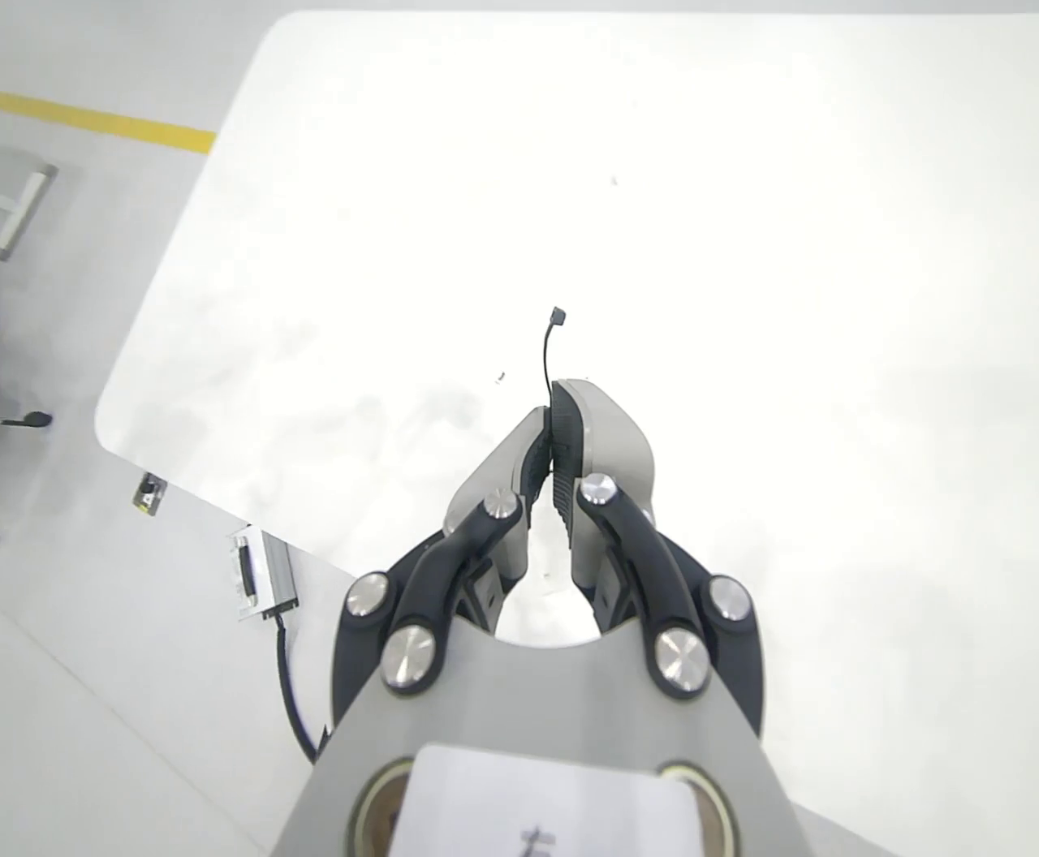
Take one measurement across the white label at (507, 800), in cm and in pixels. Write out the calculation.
Actual size ≈ 3.7 cm
Edge pixels: (404, 800), (695, 800)
Size in the image = 695 − 404 = 291 px
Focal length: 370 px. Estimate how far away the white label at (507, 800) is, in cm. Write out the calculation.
Distance = focal length × actual size / size in the image = 370 × 3.7 / 291 = 4.7 cm
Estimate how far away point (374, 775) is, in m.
0.048
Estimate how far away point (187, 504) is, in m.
1.210
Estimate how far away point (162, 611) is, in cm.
118.8
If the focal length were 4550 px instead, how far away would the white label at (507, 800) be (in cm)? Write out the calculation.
Distance = focal length × actual size / size in the image = 4550 × 3.7 / 291 = 57.9 cm
